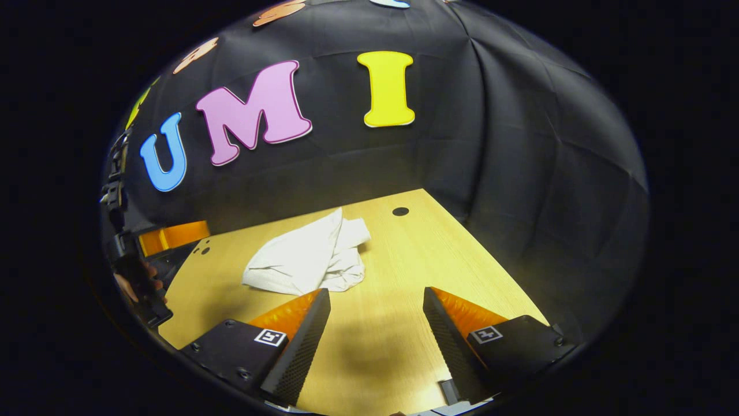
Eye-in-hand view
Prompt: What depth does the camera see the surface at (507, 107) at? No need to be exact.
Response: The depth is 38 centimeters.

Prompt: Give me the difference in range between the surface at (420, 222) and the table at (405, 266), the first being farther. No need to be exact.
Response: Estimated 14 centimeters.

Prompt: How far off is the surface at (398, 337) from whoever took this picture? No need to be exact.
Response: It's about 24 centimeters away.

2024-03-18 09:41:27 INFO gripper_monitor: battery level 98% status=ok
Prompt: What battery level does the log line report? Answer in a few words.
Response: 98%

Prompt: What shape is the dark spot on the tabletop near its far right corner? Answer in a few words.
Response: Round, like an oval

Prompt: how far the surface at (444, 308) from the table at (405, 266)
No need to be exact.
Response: Looks like 30 centimeters.

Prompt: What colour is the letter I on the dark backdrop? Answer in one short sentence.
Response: The letter I is yellow.

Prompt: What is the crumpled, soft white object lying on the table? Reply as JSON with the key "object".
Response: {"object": "cloth"}

